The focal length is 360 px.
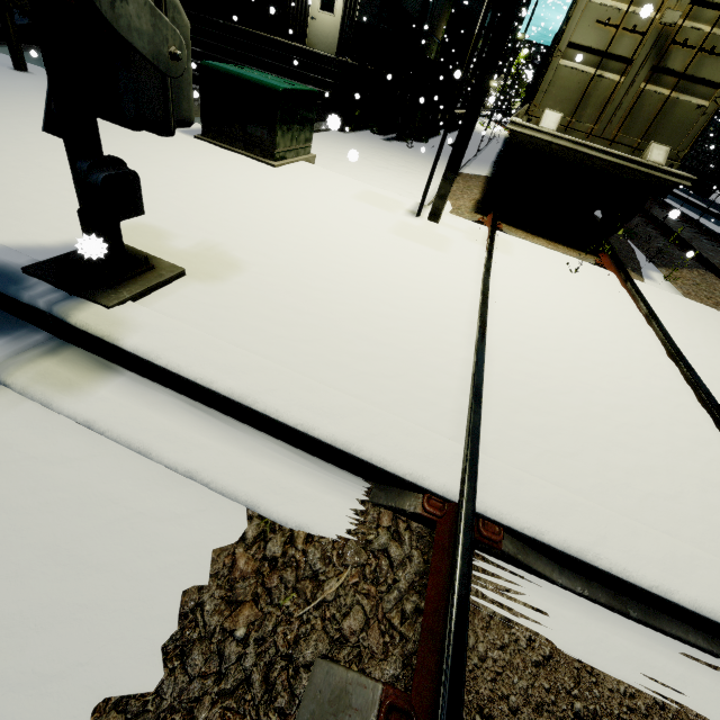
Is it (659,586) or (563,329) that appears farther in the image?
(563,329)

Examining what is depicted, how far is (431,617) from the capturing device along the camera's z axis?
1.49 metres

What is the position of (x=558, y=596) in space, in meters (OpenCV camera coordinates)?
(0.99, 1.18, 1.80)

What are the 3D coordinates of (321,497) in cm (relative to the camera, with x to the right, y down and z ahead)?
(-20, 73, 190)

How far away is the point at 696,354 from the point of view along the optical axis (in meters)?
4.02

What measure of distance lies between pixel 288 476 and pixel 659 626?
1.99 meters

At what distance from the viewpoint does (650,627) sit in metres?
1.78

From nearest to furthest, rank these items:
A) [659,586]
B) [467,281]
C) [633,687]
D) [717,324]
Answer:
[633,687]
[659,586]
[467,281]
[717,324]

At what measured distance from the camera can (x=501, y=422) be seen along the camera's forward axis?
94.3 inches

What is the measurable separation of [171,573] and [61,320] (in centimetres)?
167

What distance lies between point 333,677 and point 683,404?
11.6 ft

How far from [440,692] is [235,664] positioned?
0.75m

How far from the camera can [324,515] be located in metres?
1.83

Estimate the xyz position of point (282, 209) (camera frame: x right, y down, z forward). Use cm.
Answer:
(-94, -183, 439)

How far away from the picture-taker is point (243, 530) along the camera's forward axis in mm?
1753

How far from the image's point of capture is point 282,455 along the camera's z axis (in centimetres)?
204

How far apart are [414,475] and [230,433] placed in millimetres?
1060

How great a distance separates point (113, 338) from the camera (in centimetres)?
213

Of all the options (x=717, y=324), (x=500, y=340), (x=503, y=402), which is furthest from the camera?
(x=717, y=324)

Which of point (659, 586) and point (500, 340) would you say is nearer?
point (659, 586)

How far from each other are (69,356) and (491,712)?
2.80 m

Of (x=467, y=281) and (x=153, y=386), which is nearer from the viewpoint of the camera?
(x=153, y=386)

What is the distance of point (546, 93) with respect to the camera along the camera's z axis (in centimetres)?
579
